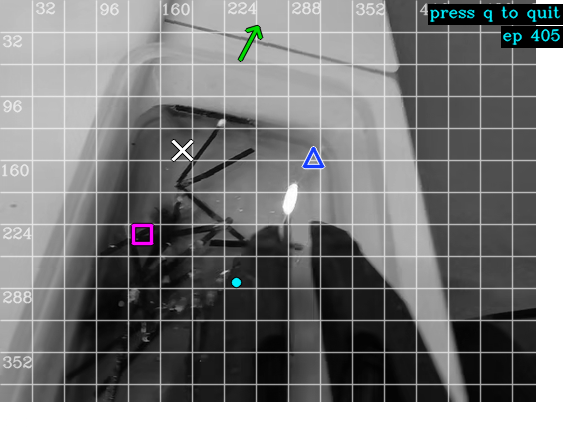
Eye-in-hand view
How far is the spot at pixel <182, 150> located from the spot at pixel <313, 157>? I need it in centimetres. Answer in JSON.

{"answer_cm": 8}

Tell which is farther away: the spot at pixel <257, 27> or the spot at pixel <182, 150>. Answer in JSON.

{"answer": "spot at pixel <257, 27>"}

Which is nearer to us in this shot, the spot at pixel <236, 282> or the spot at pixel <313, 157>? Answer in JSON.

{"answer": "spot at pixel <236, 282>"}

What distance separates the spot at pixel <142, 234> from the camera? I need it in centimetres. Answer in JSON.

{"answer_cm": 16}

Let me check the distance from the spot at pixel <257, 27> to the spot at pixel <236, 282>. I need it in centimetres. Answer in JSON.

{"answer_cm": 26}

